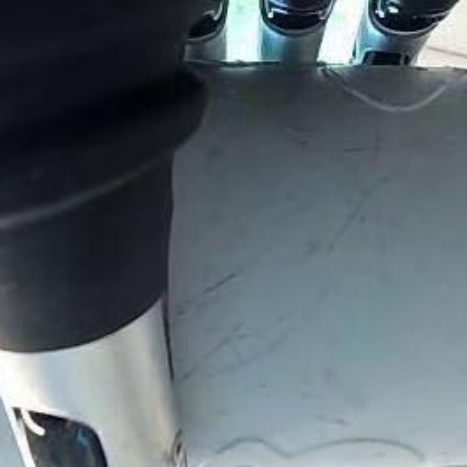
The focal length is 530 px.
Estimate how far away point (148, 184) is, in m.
0.06
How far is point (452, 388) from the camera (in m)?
0.09
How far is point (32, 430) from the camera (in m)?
0.07
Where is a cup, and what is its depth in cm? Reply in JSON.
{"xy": [441, 275], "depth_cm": 8.8}
